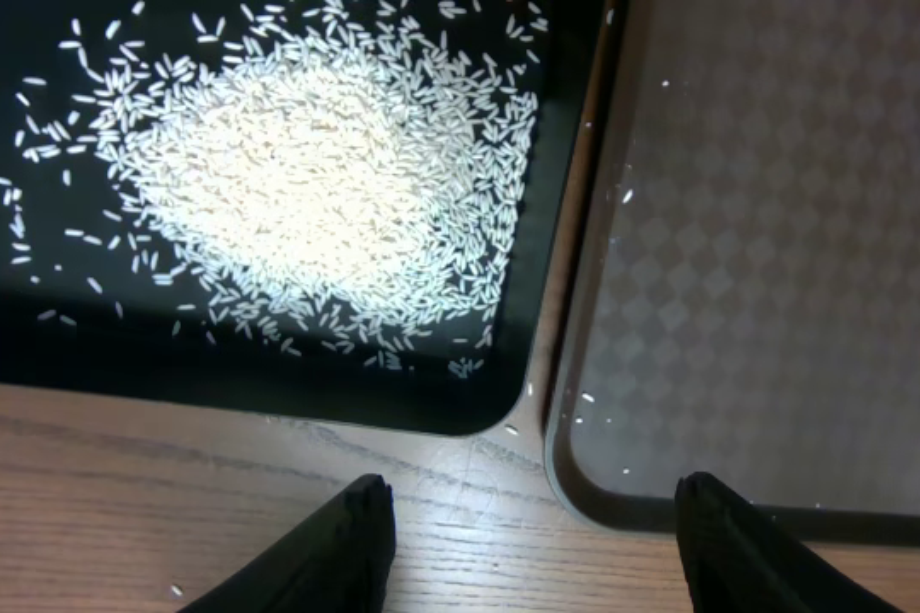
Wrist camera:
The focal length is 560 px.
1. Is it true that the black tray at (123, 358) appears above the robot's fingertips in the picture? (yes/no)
Yes
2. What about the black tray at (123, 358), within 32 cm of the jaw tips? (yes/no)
Yes
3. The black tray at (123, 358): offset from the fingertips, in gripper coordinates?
15.8 cm to the left, 3.9 cm down, 11.2 cm forward
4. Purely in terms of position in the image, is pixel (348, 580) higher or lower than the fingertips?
Lower
